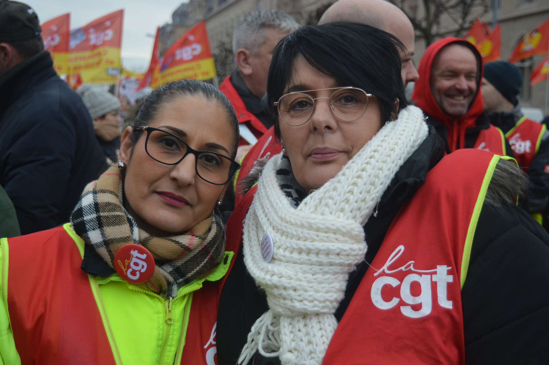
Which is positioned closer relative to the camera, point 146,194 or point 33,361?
point 33,361

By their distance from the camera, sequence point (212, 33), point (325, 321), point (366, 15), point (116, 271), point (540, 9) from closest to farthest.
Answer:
point (325, 321) < point (116, 271) < point (366, 15) < point (540, 9) < point (212, 33)

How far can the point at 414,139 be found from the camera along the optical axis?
157cm

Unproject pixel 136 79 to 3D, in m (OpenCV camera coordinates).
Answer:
(-6.03, -4.53, 19.23)

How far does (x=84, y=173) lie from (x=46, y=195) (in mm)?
388

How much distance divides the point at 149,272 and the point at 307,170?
0.72m

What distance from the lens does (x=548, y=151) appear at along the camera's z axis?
3.79 m

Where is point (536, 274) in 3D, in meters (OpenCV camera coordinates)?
(0.74, 0.26, 1.24)

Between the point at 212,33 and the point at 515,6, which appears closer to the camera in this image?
the point at 515,6

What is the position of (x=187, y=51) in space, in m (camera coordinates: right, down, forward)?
(-1.34, -2.03, 6.78)

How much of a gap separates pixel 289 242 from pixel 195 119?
0.72 metres

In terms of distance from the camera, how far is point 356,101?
5.64 ft

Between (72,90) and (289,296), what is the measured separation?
2.54 m

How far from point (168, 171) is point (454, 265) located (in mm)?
1160

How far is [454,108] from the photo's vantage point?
3.10 meters

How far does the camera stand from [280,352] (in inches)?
58.0

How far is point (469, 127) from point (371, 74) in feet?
5.91

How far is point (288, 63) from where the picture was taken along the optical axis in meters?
1.83

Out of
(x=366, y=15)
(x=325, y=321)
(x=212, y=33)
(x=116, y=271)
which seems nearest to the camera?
(x=325, y=321)

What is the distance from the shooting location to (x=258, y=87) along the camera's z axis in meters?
3.77

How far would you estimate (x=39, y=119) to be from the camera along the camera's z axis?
9.29ft

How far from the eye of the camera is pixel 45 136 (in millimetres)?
2818
